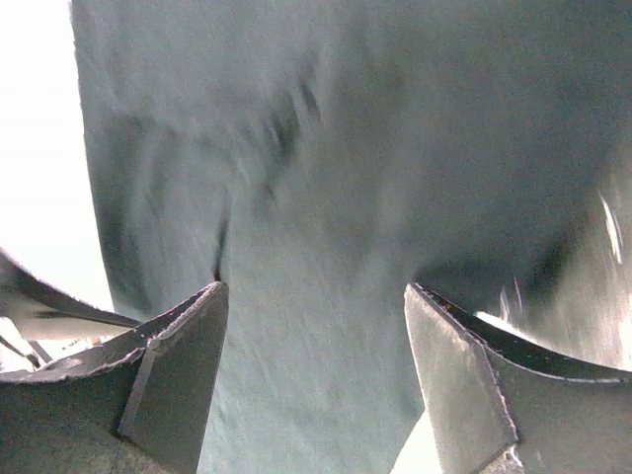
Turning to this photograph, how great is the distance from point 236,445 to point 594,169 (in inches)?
11.85

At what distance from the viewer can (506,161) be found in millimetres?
118

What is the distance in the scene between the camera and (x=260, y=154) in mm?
175

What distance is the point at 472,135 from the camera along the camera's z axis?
0.121m

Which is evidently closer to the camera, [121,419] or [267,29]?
[121,419]

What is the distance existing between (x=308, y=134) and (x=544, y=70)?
0.084 meters

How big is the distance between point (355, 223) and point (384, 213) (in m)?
0.015

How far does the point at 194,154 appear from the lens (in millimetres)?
203

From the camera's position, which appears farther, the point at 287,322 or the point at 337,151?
the point at 287,322

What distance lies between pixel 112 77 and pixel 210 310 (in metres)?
0.172

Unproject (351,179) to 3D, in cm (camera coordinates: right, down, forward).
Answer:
(1.2, -2.4, 15.3)

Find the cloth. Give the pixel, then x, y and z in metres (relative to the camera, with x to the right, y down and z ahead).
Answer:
(346, 197), at (0.011, -0.018, 0.157)

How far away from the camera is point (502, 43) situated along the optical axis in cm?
10.8

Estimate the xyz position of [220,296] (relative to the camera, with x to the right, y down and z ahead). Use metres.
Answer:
(-0.035, 0.020, 0.138)

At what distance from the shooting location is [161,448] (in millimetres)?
87

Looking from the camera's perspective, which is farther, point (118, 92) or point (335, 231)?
point (118, 92)

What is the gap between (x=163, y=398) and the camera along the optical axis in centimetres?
8.8

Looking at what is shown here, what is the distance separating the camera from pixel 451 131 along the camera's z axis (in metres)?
0.124
